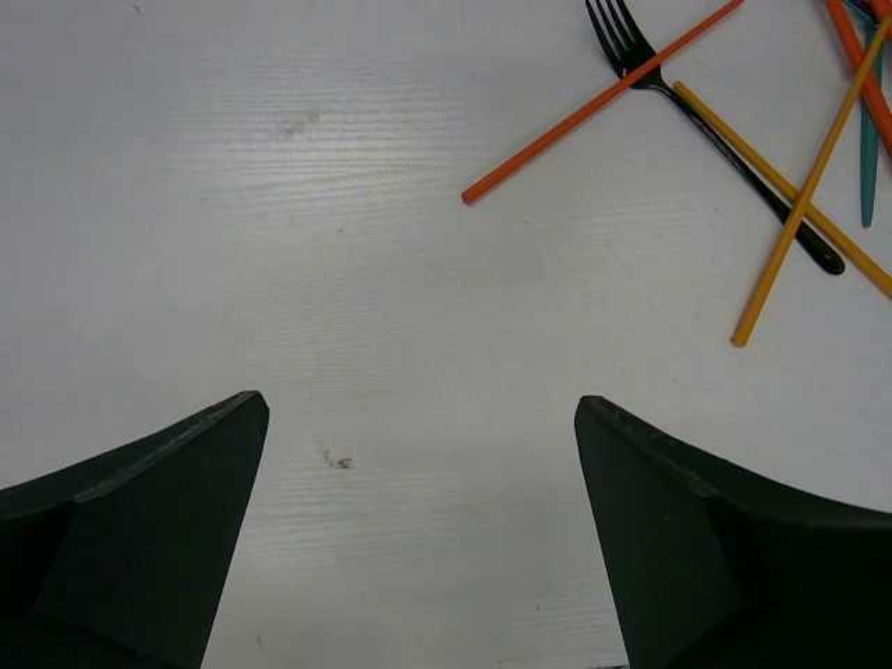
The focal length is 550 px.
Say right or left: where are the gripper jaws relative to the black fork near (717,137) in the photo?
Left
If the red-orange stick near (600,103) moves to the left, does it get farther from the gripper?
No
